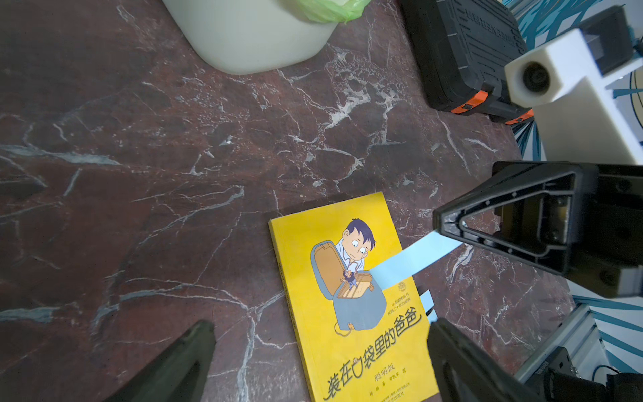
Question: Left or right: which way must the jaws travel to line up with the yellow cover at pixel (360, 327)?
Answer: right

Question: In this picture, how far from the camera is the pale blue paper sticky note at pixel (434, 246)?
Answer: 0.181 m

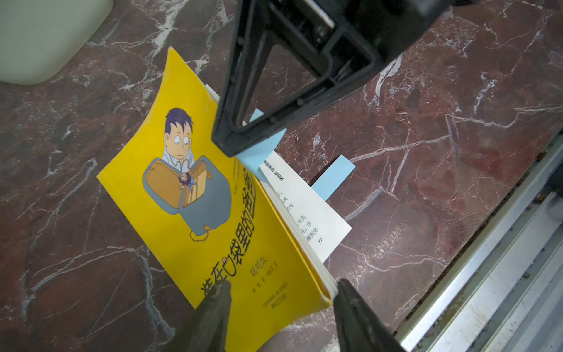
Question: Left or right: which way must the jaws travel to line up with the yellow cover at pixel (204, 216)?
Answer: left

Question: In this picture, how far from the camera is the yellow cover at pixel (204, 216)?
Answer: 0.167 m

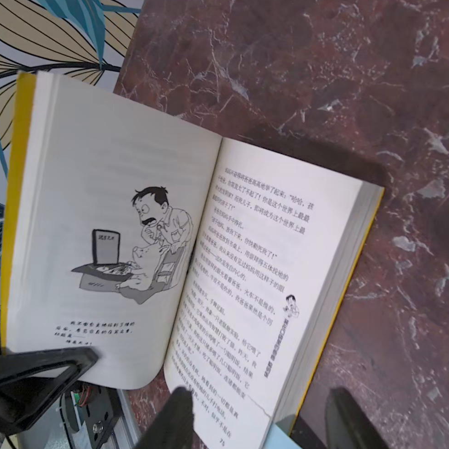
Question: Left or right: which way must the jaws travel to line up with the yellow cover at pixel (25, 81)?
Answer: left

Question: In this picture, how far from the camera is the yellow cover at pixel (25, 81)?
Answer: 0.156 m

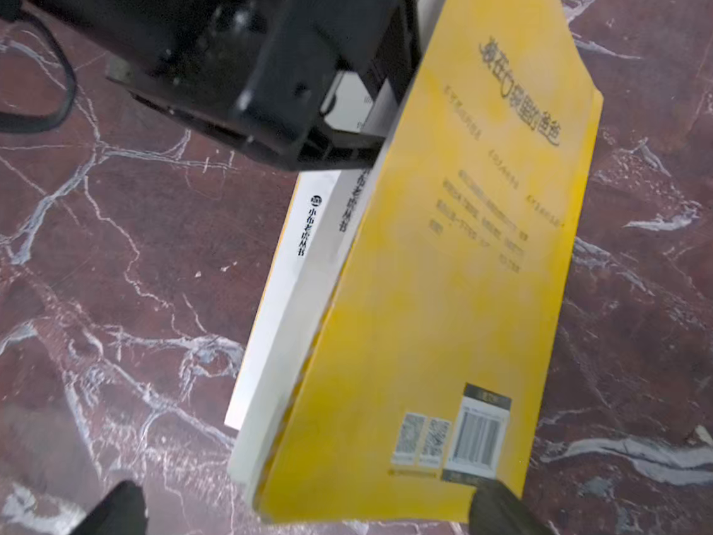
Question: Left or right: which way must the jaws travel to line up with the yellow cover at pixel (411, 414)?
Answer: right

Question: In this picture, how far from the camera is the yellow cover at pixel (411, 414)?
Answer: 0.150 m

